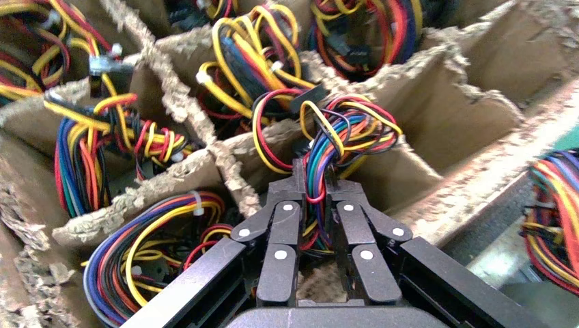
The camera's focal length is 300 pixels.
Question: how far away is pixel (296, 227) from pixel (72, 181)
Measure in millimeters. Format: JSON
Answer: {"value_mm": 113}

Question: I need the actual distance from pixel (275, 71) to pixel (344, 69), not the on-screen one. Measure in millimeters. Format: JSON
Answer: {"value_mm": 94}

Question: How far away does pixel (275, 71) sit from the point where this was shot, in millimeters? Format: JSON
Answer: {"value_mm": 179}

Question: What's the depth of pixel (296, 227) in this frame, in millimeters? Format: JSON
Answer: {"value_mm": 99}

Question: What is the distance between pixel (220, 35) and pixel (175, 15), measured point to point, in millimeters? Format: JSON
Answer: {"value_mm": 83}

Question: From the camera's point of view, is pixel (220, 35) more than 320 mm away? Format: JSON
Answer: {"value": false}

